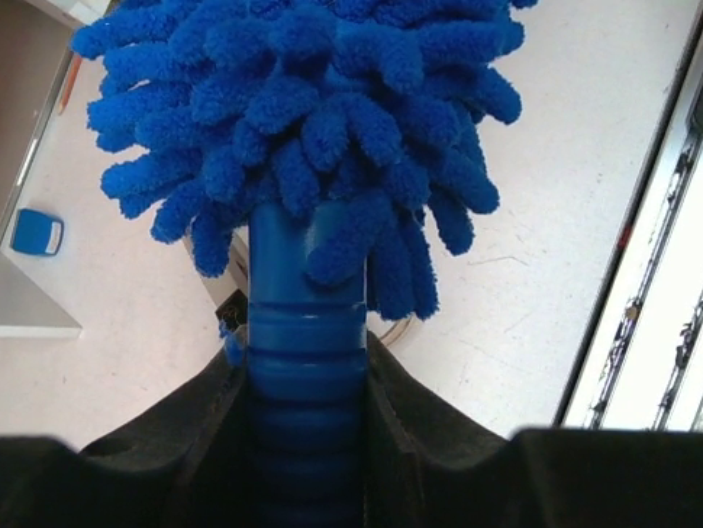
* **camera depth of point (38,155) (meters):** 0.557
* **depth at point (445,350) (meters):** 0.375
* **depth gap point (74,108) vs point (564,196) (meters):** 0.185
* **Euclidean distance point (376,125) to point (564,196) (meters):** 0.293
* **point (376,125) camera range (meters):** 0.097
* **depth of point (315,34) (meters):** 0.094
* **depth reading for point (152,92) (meters):** 0.105
* **est. distance point (445,350) to point (38,155) (meters):** 0.452
